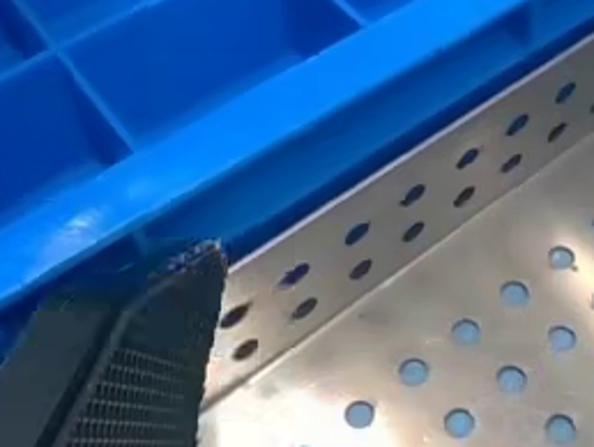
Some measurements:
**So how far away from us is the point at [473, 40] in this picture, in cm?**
19.0

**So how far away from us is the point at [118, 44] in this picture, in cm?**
21.8

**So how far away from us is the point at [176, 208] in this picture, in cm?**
17.2

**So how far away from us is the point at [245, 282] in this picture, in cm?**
17.8

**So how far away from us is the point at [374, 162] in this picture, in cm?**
19.6

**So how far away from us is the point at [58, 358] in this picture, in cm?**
7.5

